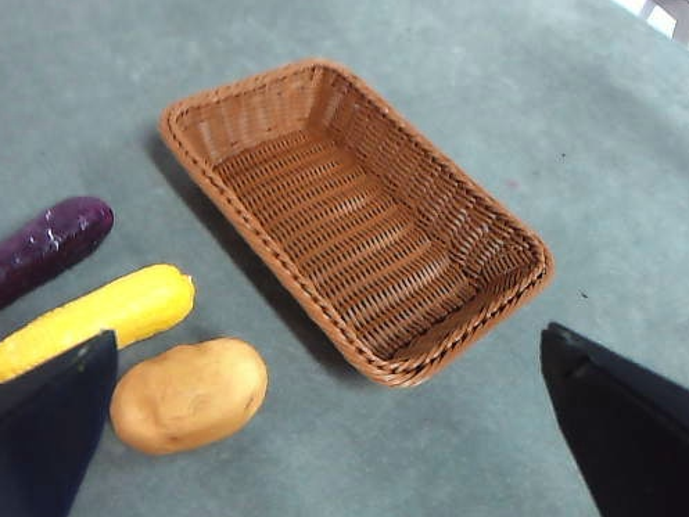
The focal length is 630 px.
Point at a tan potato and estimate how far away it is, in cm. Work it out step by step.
Location: (186, 395)
Edges: (172, 349), (206, 444)
Span in pixels = sqrt((206 - 172)^2 + (444 - 349)^2) = 101 px
True span ≈ 5.9 cm
Depth = focal length * true span / span in pixels = 630 * 5.9 / 101 = 36.8 cm
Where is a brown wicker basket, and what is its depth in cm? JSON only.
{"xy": [356, 221], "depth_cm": 54.6}
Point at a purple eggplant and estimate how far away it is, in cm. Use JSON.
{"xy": [7, 270], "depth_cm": 42.1}
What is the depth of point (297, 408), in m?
0.430
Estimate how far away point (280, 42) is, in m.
0.700
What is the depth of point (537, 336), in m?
0.510
